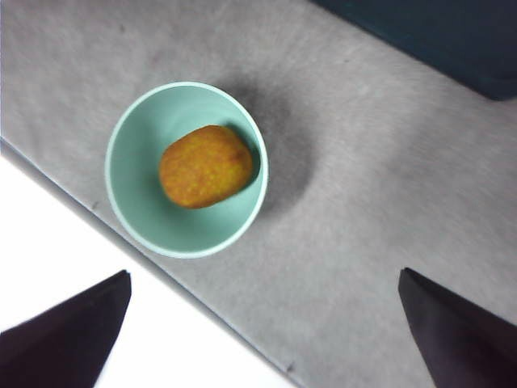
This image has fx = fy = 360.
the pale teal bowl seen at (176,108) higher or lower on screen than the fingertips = higher
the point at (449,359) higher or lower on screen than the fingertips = lower
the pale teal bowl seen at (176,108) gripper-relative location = 0.067 m to the left, 0.032 m up, 0.172 m forward
